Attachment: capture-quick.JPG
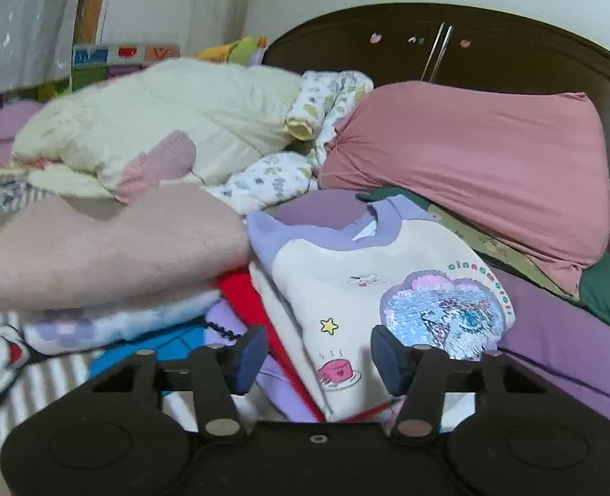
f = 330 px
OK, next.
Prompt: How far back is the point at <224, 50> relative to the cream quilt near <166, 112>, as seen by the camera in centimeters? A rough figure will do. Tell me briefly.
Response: Roughly 56 cm farther from the camera.

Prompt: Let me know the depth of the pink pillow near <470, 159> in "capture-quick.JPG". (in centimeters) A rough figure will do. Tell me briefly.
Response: Estimated at 46 cm.

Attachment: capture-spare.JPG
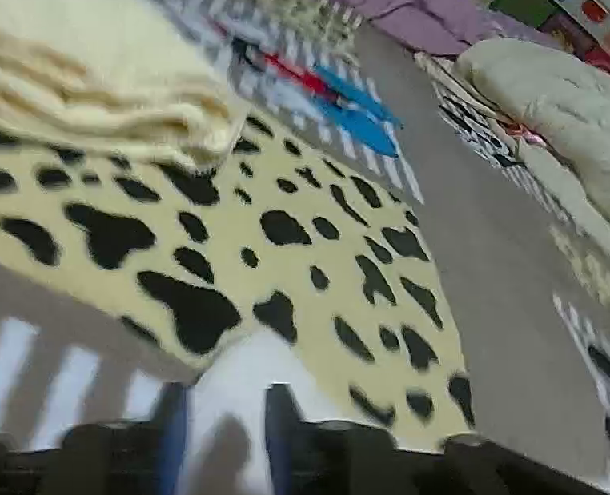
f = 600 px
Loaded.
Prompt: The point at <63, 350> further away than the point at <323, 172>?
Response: No

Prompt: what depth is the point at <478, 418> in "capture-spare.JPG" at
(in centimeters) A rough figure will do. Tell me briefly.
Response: 29 cm, roughly.

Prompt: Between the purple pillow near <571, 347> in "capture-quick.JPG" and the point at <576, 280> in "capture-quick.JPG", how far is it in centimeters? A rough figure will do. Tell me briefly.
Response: Approximately 11 cm.

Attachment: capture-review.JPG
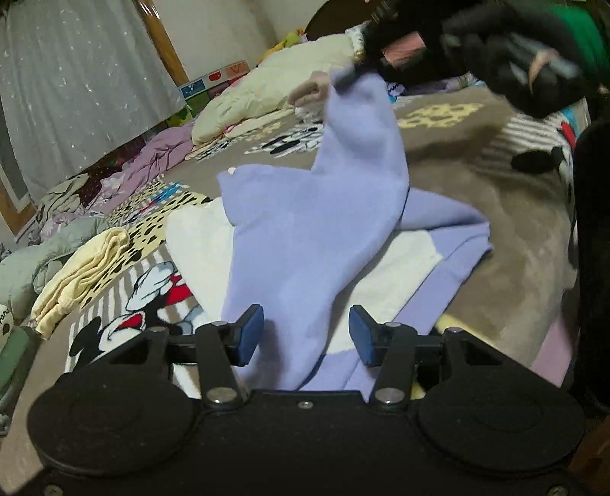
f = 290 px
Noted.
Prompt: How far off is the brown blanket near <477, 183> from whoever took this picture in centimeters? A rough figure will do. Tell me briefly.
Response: Its depth is about 22 cm.

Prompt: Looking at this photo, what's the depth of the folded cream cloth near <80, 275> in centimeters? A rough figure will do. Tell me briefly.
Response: Roughly 38 cm from the viewpoint.

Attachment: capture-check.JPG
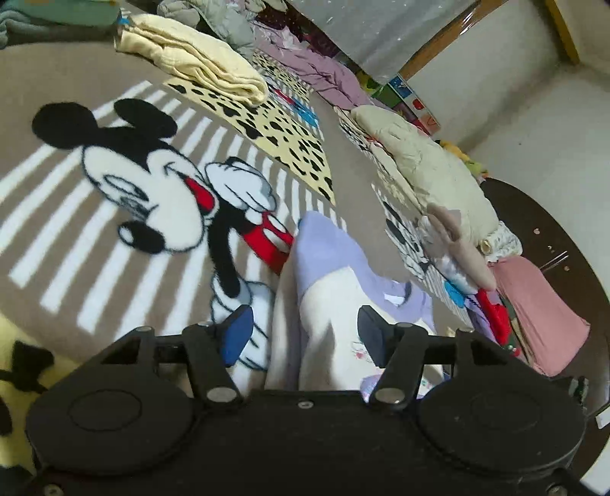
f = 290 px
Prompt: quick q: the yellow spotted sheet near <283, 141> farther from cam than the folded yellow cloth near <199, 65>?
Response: Yes

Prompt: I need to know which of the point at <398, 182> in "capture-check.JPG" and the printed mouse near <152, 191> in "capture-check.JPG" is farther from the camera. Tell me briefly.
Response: I'd go with the point at <398, 182> in "capture-check.JPG".

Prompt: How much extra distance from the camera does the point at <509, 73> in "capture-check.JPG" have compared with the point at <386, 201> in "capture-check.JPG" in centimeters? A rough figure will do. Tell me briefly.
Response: It's 70 cm deeper.

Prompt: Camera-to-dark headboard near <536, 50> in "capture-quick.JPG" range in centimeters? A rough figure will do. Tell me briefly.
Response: Roughly 46 cm.

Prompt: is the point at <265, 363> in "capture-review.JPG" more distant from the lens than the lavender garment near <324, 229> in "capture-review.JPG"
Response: No

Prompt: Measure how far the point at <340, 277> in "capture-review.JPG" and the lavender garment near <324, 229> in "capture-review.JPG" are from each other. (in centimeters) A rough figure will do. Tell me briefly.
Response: I'd say 6 cm.

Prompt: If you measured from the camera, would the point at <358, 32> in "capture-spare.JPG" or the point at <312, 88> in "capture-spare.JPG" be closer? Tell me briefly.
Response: The point at <312, 88> in "capture-spare.JPG" is closer to the camera.

